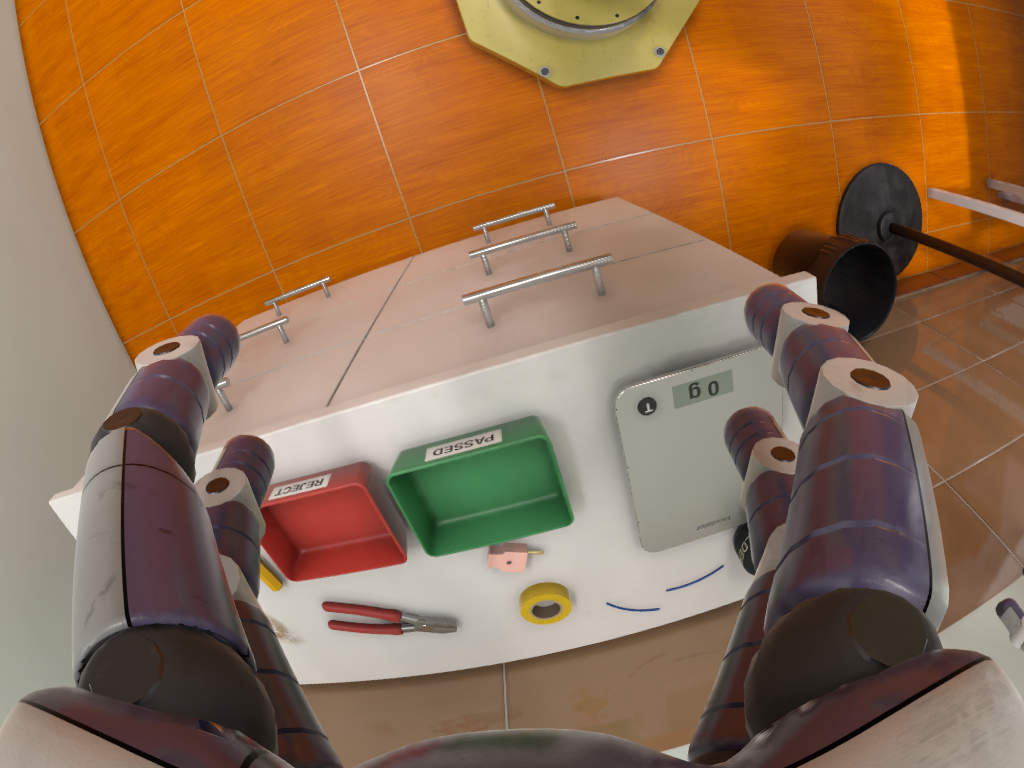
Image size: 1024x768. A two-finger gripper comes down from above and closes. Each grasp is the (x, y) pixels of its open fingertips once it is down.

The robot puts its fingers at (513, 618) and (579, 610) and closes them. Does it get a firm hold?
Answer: No

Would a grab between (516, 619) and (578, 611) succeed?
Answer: No

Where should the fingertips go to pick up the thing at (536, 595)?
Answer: [[510, 603], [578, 594]]

